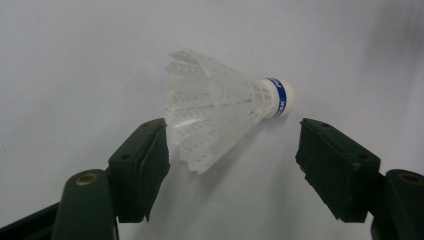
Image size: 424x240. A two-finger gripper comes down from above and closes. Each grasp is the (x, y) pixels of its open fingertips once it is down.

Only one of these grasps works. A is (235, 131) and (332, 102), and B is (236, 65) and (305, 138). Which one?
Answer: B

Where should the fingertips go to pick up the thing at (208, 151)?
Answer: [[189, 128], [298, 84]]

